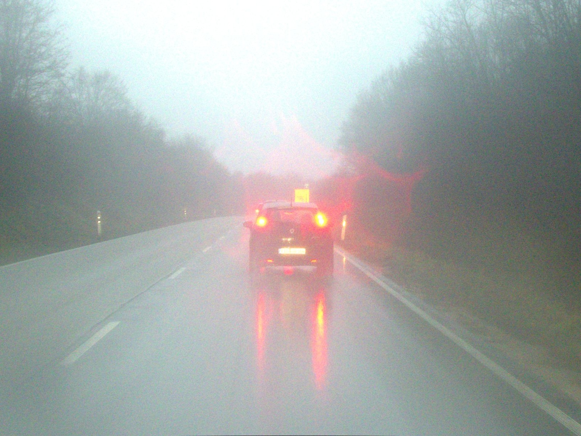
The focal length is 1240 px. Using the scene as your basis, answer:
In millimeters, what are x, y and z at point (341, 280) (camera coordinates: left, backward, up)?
(-953, -23490, -1176)

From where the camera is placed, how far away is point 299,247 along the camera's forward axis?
2343 centimetres

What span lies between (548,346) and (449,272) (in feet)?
36.2

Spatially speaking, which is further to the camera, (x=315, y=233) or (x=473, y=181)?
(x=473, y=181)

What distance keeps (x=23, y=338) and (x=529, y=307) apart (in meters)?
7.40

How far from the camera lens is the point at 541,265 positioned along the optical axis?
103 ft

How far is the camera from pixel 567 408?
9.60m

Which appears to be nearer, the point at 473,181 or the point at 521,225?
the point at 521,225

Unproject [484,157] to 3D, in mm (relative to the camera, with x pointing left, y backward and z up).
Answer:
(-7257, -46447, 2247)

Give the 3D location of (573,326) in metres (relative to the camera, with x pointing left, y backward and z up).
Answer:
(-3.25, -14.34, -1.23)

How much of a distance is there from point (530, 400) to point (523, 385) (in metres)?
0.58

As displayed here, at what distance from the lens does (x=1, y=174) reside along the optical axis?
49.0 m

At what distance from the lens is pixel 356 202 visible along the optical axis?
4731cm

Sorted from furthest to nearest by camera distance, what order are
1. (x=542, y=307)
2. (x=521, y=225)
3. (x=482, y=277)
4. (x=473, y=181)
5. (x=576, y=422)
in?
(x=473, y=181) → (x=521, y=225) → (x=482, y=277) → (x=542, y=307) → (x=576, y=422)

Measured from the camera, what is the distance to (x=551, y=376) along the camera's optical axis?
11.1 metres

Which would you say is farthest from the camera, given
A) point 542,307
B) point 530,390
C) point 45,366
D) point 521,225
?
point 521,225

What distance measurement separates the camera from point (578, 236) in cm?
2819

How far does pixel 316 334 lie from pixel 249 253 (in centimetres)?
197

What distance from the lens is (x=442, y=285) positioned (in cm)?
2222

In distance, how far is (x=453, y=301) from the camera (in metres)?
19.3

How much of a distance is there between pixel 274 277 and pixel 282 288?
26cm

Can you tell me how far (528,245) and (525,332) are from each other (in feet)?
62.7

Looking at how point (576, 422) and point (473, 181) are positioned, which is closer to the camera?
point (576, 422)
